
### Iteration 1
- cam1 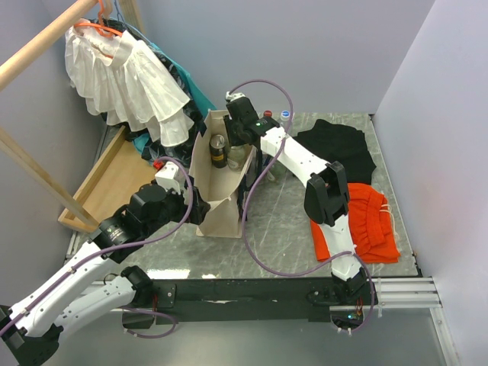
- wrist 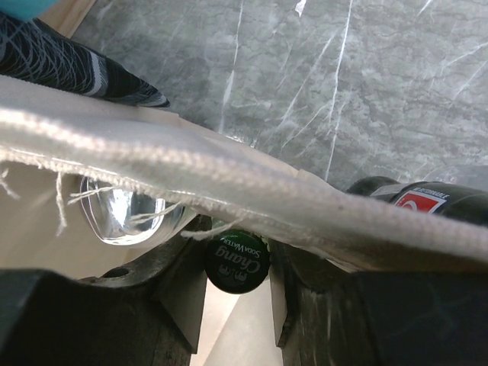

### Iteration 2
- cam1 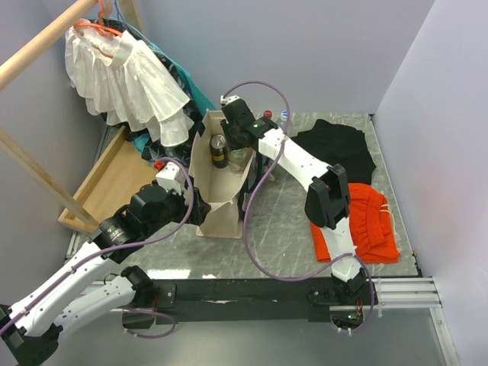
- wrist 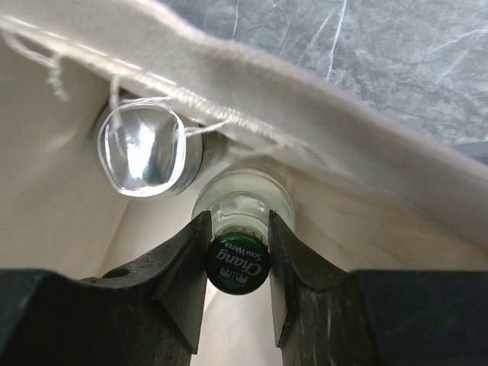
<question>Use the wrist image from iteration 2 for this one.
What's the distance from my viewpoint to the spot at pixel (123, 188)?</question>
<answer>157mm.</answer>
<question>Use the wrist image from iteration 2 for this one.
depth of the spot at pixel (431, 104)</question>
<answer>Estimated at 296mm.</answer>
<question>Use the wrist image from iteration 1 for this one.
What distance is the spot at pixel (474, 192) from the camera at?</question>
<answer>Looks like 137mm.</answer>
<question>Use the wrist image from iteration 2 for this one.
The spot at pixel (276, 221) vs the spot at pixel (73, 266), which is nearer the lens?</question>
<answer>Closer: the spot at pixel (276, 221)</answer>
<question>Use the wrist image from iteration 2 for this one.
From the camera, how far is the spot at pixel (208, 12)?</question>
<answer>About 282mm from the camera.</answer>
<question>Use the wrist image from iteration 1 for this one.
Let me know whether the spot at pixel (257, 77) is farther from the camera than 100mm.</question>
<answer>Yes.</answer>
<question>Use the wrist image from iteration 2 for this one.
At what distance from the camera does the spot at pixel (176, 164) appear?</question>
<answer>About 156mm from the camera.</answer>
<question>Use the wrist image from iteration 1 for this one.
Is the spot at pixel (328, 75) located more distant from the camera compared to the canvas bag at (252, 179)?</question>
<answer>Yes.</answer>
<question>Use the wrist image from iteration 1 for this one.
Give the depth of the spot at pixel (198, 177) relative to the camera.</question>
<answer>Around 59mm.</answer>
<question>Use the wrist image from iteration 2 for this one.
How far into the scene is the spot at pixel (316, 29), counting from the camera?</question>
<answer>The camera is 286mm from the spot at pixel (316, 29).</answer>
